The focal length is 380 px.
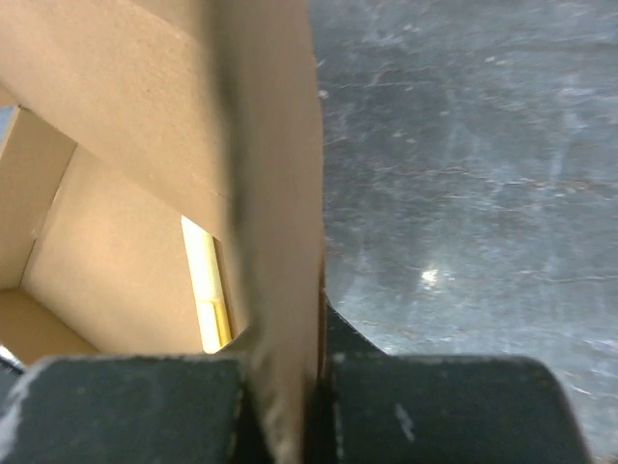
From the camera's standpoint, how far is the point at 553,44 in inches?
9.56

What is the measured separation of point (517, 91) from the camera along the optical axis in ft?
0.821

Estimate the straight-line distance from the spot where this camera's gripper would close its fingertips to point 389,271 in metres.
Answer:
0.146

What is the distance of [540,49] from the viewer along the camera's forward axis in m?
0.245

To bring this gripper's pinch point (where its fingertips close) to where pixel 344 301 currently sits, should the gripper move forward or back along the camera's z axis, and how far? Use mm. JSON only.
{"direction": "forward", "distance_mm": 142}

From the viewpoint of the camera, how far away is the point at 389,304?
0.283 m

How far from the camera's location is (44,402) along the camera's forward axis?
0.031m

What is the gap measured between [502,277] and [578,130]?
0.352 feet

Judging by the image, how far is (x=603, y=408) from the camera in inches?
9.93

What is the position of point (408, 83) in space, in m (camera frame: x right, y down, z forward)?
(0.072, -0.106, 0.267)

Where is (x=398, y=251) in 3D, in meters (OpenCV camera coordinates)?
(0.067, 0.014, 0.278)

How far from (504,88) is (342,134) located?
0.113 meters

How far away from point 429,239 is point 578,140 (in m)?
0.114

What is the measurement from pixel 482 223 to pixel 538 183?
4.4 cm

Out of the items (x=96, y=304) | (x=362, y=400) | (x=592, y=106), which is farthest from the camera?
(x=96, y=304)

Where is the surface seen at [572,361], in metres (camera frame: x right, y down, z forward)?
(0.181, 0.087, 0.255)

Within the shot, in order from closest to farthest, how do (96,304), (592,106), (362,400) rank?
(362,400), (592,106), (96,304)

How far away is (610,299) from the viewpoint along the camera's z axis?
0.246 metres

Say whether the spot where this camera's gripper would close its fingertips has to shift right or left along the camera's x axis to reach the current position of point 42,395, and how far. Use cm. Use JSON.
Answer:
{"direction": "left", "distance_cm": 2.1}

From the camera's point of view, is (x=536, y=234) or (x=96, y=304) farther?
(x=96, y=304)

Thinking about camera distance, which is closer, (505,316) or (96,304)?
(505,316)

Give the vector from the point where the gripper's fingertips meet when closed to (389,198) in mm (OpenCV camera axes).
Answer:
(62, -46, 128)

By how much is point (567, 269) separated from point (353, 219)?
0.484 feet

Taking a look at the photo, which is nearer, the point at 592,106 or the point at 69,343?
the point at 592,106

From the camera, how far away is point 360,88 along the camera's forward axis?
0.276 m

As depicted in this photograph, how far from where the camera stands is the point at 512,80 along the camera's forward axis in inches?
9.86

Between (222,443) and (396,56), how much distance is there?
286 mm
